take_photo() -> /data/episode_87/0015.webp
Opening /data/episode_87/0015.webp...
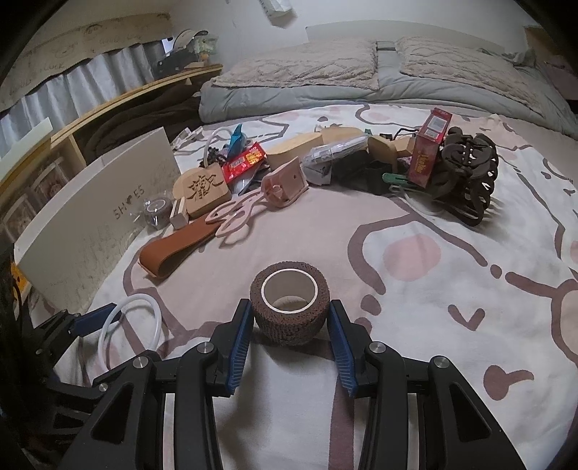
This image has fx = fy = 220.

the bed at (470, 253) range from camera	13.0 centimeters.
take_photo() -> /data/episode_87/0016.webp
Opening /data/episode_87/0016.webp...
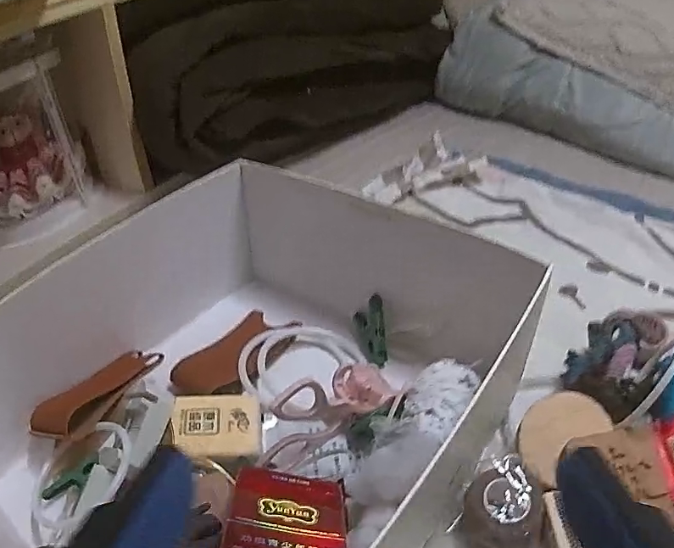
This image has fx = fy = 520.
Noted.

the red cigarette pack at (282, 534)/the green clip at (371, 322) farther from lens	The green clip.
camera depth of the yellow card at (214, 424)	31.2 centimeters.
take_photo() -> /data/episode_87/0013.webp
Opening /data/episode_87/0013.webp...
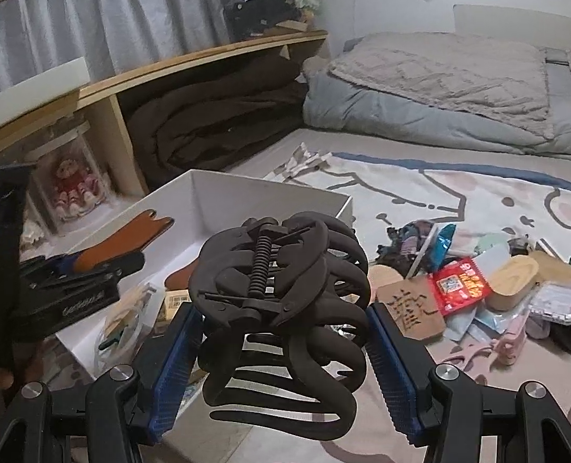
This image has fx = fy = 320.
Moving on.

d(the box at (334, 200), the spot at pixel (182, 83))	62.5 centimeters.
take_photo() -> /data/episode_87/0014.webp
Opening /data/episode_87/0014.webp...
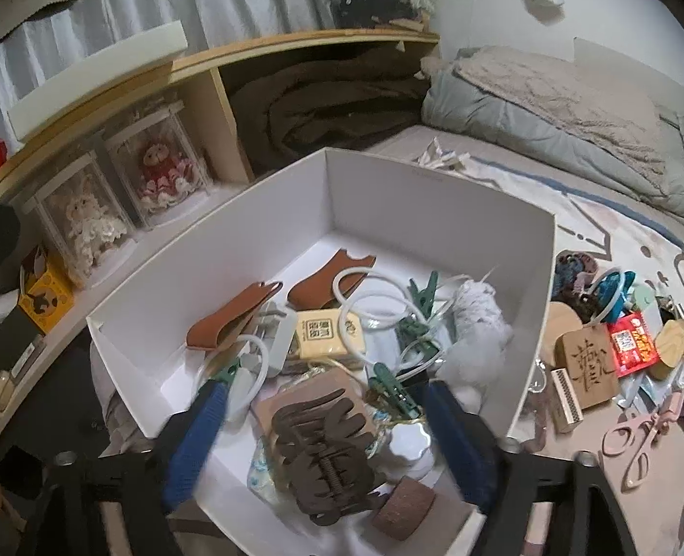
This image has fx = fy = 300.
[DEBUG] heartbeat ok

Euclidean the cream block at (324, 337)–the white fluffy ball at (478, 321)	13.1 centimeters.
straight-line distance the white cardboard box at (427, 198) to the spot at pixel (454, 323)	12.8 centimeters.
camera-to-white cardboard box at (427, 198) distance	29.4 centimeters.
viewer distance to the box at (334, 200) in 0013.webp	37.6 centimeters.
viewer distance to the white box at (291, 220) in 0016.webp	41.8 centimeters.
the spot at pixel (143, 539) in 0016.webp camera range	8.2 centimeters.
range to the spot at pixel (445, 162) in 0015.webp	13.9 centimeters.
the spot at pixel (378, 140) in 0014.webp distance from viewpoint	70.0 centimeters.
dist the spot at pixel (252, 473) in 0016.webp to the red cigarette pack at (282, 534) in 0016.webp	5.5 centimeters.
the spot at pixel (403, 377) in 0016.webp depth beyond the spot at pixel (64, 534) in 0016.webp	11.5 centimeters.
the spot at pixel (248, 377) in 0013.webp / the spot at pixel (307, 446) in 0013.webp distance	19.4 centimeters.
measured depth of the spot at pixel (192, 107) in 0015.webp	75.9 centimeters.
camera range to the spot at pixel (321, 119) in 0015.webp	44.4 centimeters.
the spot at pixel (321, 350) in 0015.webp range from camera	11.5 centimeters.
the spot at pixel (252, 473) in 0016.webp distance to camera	25.9 centimeters.
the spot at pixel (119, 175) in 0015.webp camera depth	22.5 centimeters.
